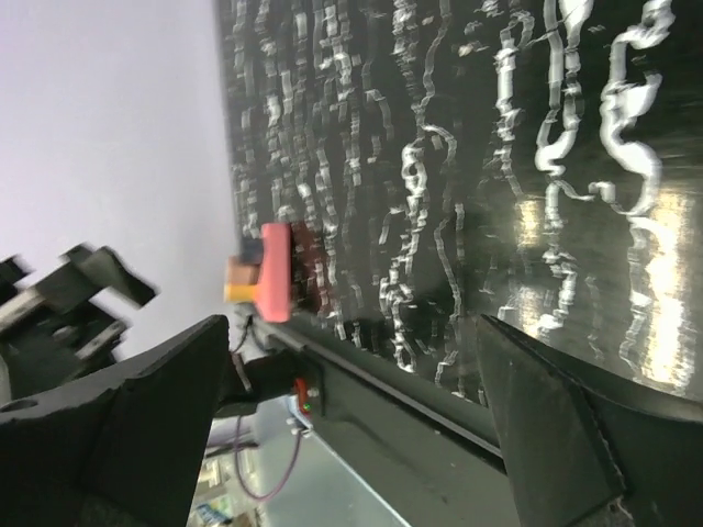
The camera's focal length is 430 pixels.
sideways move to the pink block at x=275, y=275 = 10.6 cm left
